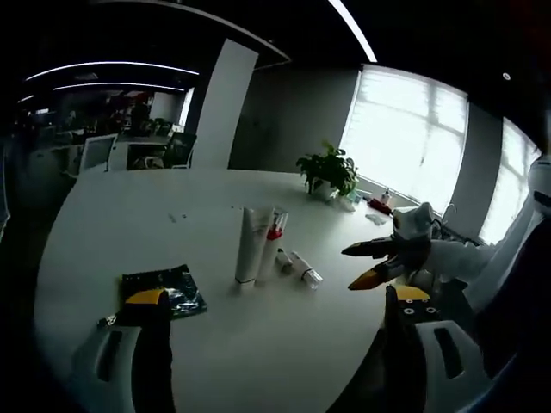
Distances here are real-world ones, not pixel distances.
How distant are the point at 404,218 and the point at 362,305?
0.777 ft

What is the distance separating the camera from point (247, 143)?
373.4 centimetres

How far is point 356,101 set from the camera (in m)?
2.257

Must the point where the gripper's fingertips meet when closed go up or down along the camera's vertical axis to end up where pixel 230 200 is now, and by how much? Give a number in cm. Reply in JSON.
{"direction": "up", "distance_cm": 7.3}

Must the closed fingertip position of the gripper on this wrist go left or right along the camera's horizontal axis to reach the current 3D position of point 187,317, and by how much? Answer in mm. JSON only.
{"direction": "left", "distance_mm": 150}

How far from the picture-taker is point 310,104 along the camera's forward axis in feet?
8.977

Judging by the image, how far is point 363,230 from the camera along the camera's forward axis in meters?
0.823

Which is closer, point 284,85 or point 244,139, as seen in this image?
point 284,85

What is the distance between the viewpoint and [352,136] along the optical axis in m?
2.398

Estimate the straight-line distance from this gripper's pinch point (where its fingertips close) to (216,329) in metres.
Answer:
0.209

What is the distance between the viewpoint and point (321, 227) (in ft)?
2.364

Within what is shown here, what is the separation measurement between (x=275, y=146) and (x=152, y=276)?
324.9cm

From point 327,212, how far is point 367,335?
27.82 inches

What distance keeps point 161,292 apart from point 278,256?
0.361 metres

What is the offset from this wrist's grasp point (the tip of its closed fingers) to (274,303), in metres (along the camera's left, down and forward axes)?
(0.006, 0.140, 0.197)

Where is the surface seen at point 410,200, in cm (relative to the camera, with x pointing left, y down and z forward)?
(-172.2, -8.3, 192.6)

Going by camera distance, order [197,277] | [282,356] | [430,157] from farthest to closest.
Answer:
[430,157], [197,277], [282,356]

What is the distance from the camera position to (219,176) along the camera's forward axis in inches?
40.35

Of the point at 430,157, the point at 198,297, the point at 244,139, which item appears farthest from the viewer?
the point at 244,139

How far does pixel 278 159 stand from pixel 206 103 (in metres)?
1.633

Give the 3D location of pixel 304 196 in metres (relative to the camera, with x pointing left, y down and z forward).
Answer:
(-0.153, -0.059, 1.084)

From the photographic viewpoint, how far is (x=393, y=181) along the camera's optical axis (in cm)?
209.6

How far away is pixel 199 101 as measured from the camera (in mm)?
2409

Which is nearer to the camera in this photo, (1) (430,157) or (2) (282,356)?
(2) (282,356)

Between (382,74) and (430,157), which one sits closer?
(430,157)

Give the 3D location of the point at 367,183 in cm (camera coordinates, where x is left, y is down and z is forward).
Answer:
(-122.6, -31.5, 229.8)

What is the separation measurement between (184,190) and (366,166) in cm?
237.0
